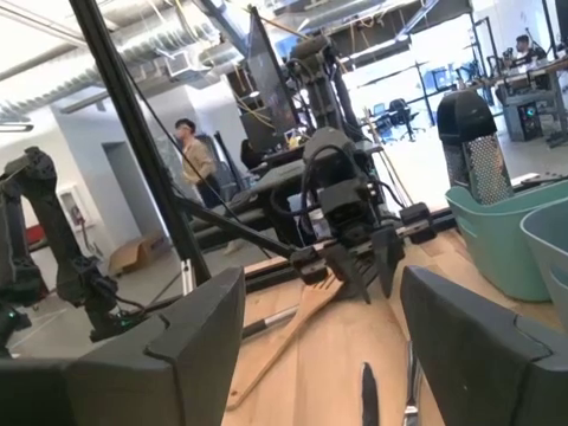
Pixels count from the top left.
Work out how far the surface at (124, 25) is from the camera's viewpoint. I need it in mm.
The depth is 4197mm.
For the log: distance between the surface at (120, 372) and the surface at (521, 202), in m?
Estimated: 0.624m.
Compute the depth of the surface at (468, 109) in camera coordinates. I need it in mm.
About 562mm from the camera.
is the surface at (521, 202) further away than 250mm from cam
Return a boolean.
True
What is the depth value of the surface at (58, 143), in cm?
It's roughly 522.1cm from the lens.
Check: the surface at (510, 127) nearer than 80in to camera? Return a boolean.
False
